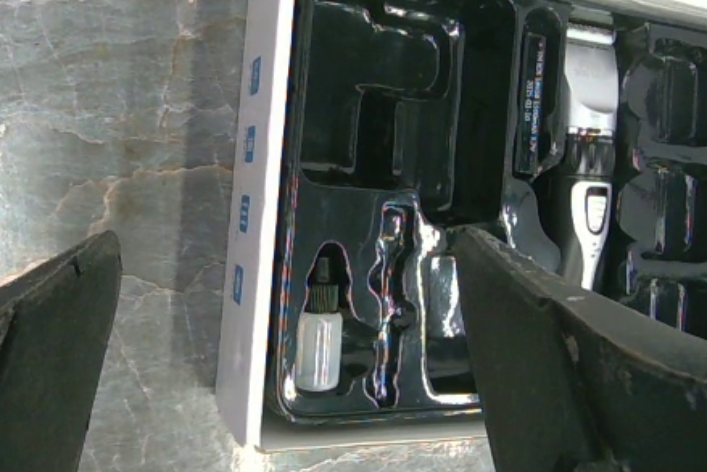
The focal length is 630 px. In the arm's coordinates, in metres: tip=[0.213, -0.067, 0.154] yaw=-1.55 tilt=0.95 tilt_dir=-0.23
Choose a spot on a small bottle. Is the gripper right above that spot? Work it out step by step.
Small bottle: at (319, 339)
Where the gripper would land: (186, 217)
Error right in the picture ≈ 0.045 m
Error up in the picture ≈ -0.047 m
Picture right, in the arm's axes = (cos(yaw), sin(yaw)) = (cos(-1.55), sin(-1.55)) = (0.021, -1.000)
Picture up, in the arm's axes = (-sin(yaw), cos(yaw)) = (1.000, 0.021)
Move = error right × picture right + error up × picture up = 0.045 × (0.021, -1.000) + (-0.047) × (1.000, 0.021) = (-0.046, -0.046) m
New position = tip + move = (0.213, -0.067) + (-0.046, -0.046) = (0.167, -0.113) m
Length of the move = √((-0.046)² + (-0.046)²) = 0.065 m
Lined up (within 0.02 m)? 0.065 ≥ 0.02, so no
